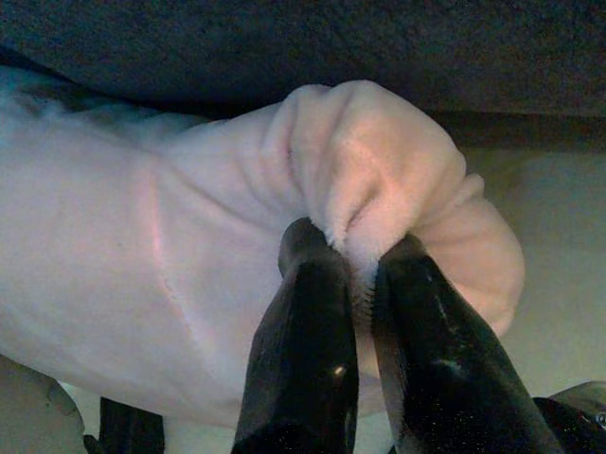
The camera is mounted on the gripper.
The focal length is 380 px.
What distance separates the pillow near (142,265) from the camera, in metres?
Estimated at 0.127 m.
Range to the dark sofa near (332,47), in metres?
0.109 m, roughly.
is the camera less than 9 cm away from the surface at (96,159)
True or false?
false
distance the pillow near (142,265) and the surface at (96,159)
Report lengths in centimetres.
roughly 4.8 cm
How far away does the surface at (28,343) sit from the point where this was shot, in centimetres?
The depth is 16.1 cm.
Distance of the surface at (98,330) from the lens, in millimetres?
Roughly 142 mm from the viewpoint.
